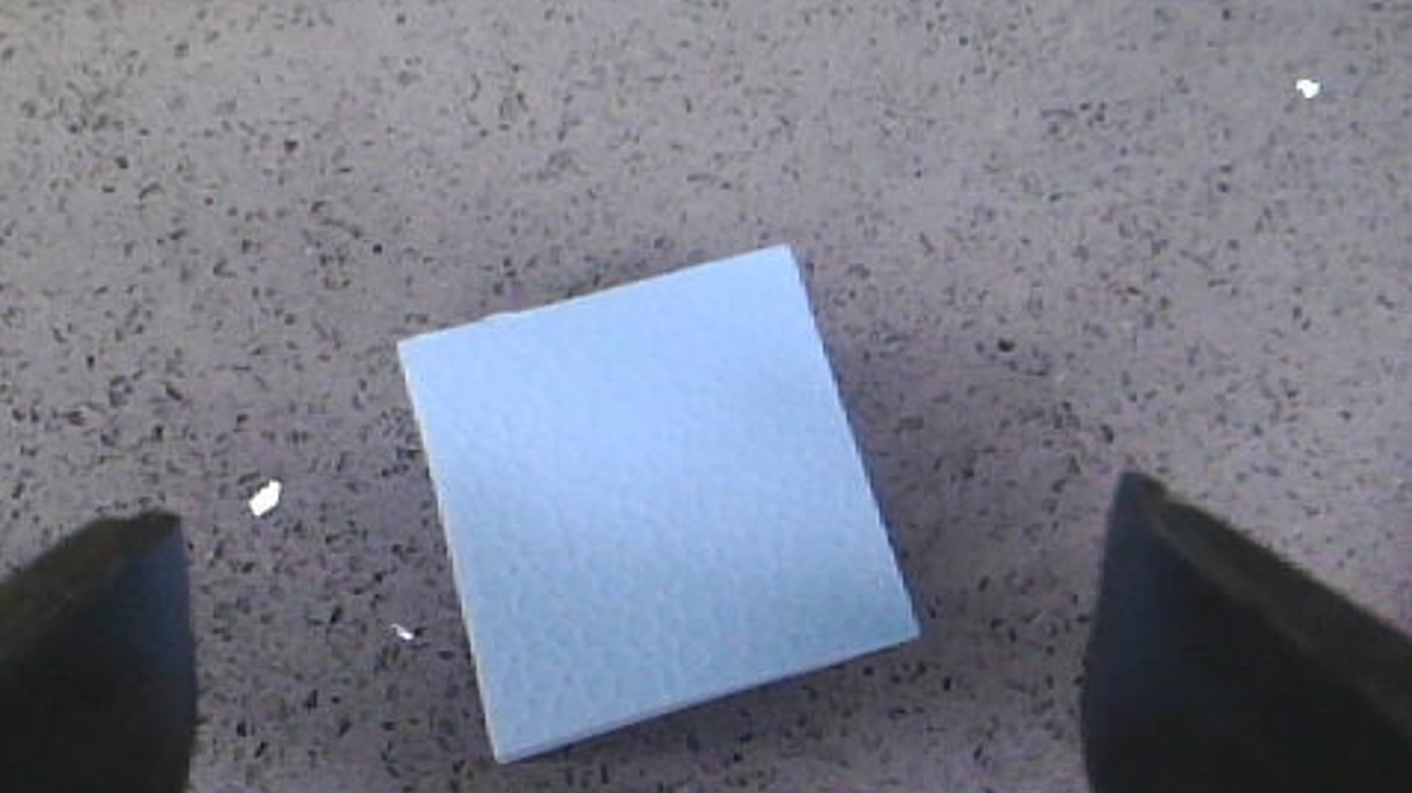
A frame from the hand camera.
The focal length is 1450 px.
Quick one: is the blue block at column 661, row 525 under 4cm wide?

no

